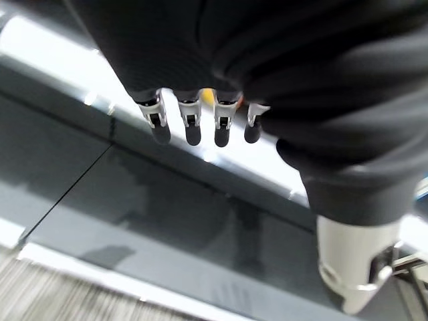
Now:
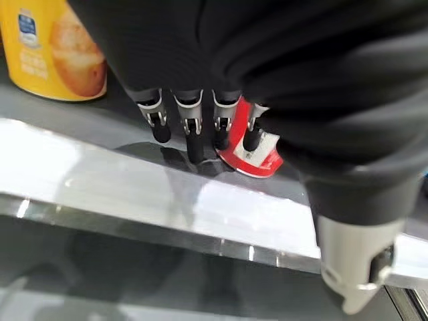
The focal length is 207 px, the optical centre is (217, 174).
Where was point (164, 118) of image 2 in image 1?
on the gripper
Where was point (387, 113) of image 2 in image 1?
on the gripper
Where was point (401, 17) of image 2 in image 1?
on the gripper
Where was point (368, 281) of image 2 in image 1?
on the gripper
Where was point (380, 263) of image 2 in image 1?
on the gripper
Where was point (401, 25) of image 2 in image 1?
on the gripper
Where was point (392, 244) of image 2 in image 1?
on the gripper
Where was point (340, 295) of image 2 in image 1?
on the gripper
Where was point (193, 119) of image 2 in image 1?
on the gripper
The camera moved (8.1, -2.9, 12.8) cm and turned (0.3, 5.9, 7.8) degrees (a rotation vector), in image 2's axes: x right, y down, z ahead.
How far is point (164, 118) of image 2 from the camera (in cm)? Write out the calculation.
Match in image 1: it moves with the camera, so can't triangulate
Depth ≈ 15.1 cm
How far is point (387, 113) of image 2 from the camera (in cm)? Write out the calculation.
Match in image 1: it moves with the camera, so can't triangulate
Depth ≈ 3.9 cm
